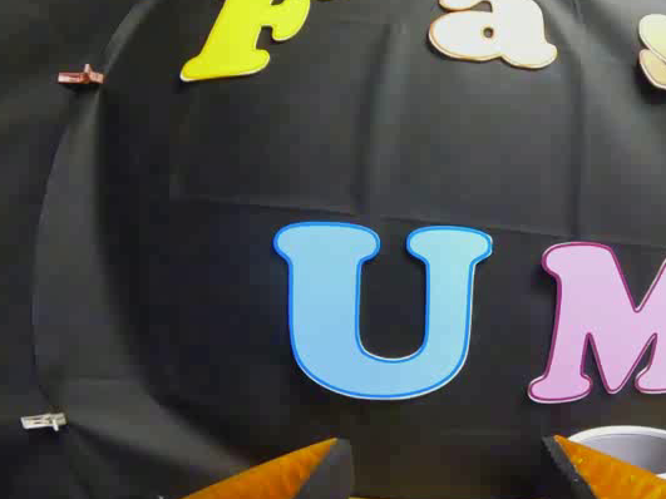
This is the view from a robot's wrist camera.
Quick one: the spot at pixel (499,400) or the spot at pixel (171,220), which is farther out from the camera? Use a full sentence. Of the spot at pixel (171,220) and the spot at pixel (499,400), the more remote from the camera is the spot at pixel (171,220).
Could you estimate how far the grey bin @ (645,449) is from the camera? No need to be exact. Use a full sentence. The grey bin @ (645,449) lies at roughly 416 millimetres from the camera.
Has the spot at pixel (333,369) got more than 1000 millimetres of space between it and the camera? no
the depth at the spot at pixel (527,258)? No need to be exact. Use a full sentence. In camera coordinates, the spot at pixel (527,258) has a depth of 543 millimetres.
